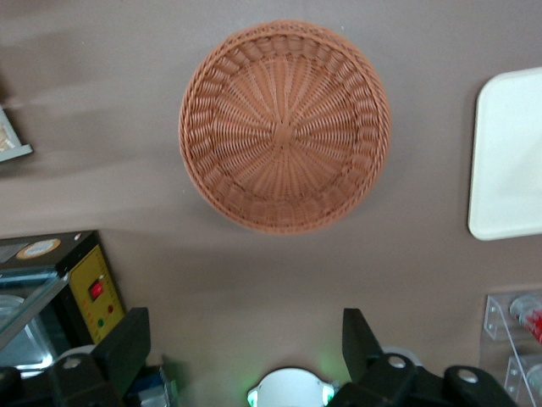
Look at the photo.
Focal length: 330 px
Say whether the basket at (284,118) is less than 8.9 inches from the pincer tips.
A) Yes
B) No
B) No
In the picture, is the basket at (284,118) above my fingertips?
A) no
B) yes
B) yes
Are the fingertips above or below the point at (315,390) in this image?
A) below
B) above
B) above
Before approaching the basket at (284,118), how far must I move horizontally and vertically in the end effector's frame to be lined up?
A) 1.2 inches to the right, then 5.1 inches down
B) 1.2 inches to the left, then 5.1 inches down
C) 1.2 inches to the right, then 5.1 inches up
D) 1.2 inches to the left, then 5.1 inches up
C) 1.2 inches to the right, then 5.1 inches up
